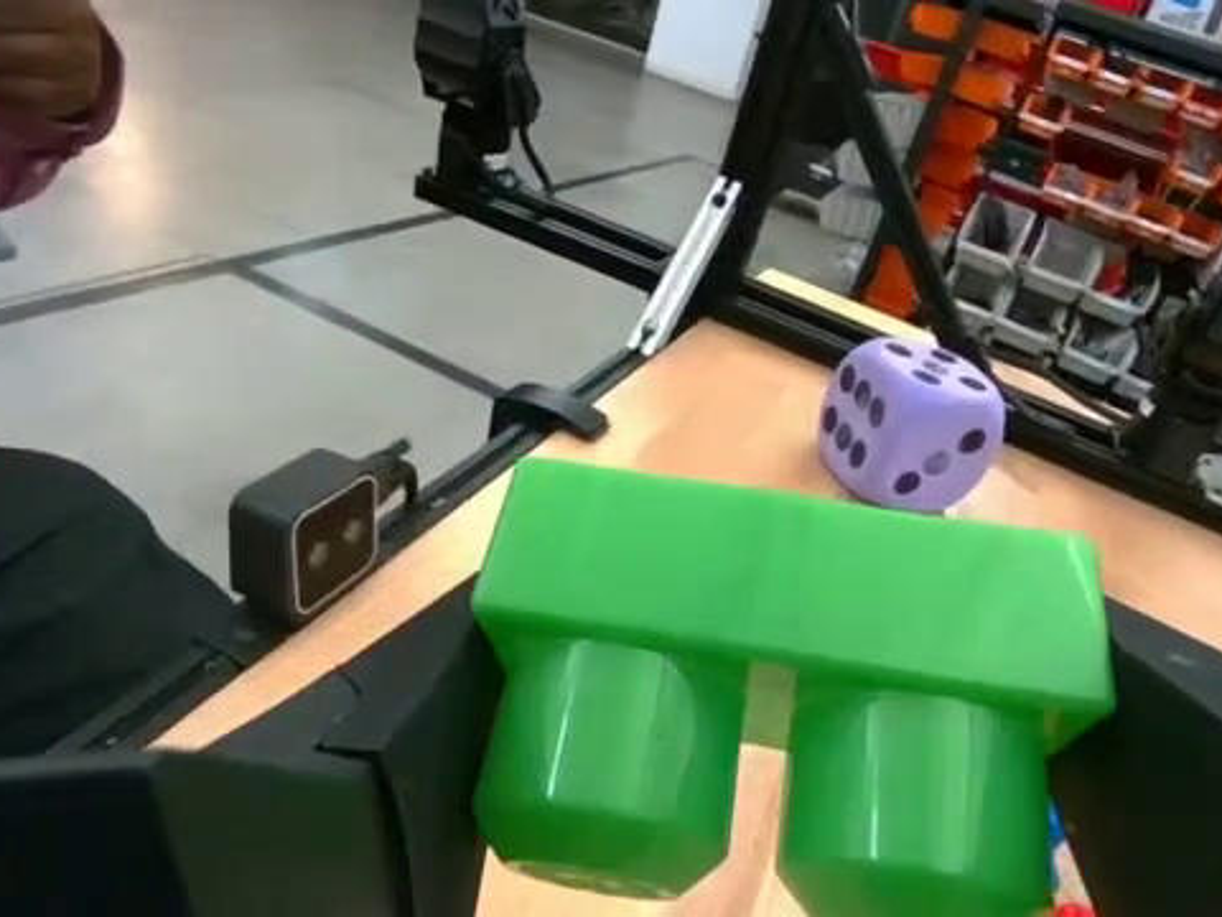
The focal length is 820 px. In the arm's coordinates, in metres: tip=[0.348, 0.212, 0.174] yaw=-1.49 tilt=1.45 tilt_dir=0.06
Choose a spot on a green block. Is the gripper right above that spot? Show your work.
Green block: at (782, 668)
Spot straight below the gripper: below the image
Offset right in the image: about -0.004 m
Offset up in the image: about -0.029 m, ignoring height (the point only appears above the landing spot because of the viewpoint)
Image right, in the arm's axes = (cos(yaw), sin(yaw)) = (cos(-1.49), sin(-1.49)) = (0.081, -0.997)
Image up, in the arm's axes = (-sin(yaw), cos(yaw)) = (0.997, 0.081)
Move = offset right * image right + offset up * image up = -0.004 * (0.081, -0.997) + (-0.029) * (0.997, 0.081) = (-0.029, 0.002) m
Goal = tip + move = (0.348, 0.212) + (-0.029, 0.002) = (0.319, 0.214) m
Distance to move = sqrt((-0.029)^2 + 0.002^2) = 0.029 m
Lined up (within 0.02 m)? 0.029 >= 0.02, so no
